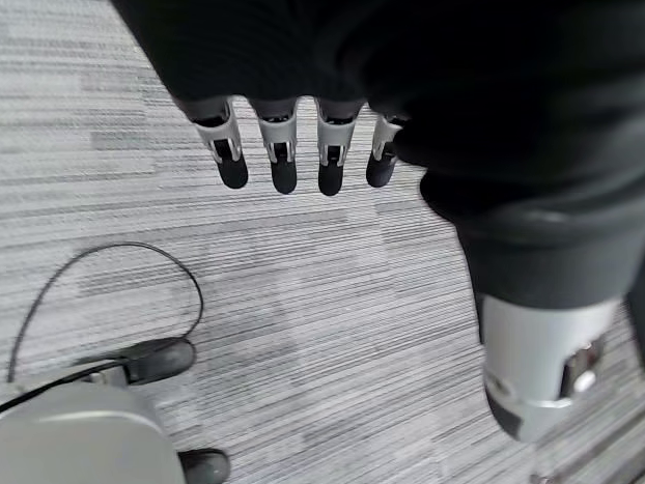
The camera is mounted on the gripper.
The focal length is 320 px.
Out of the point at (512, 431) and the point at (220, 454), which is closer in? Closer: the point at (512, 431)
Given 24 centimeters, is the point at (21, 268) nearer the camera than that? Reply YES or NO. NO
The point at (461, 422) — depth? No need to be exact. The camera is 77 centimeters from the point at (461, 422).
What distance separates the point at (488, 335) from the camera? No need to be exact. I'd say 7 centimeters.
the camera and the point at (206, 55) less than 5 centimeters apart? Reply YES or NO. NO
What is the distance between the camera and the point at (67, 233)? No need to be exact. Somewhere near 55 centimeters.
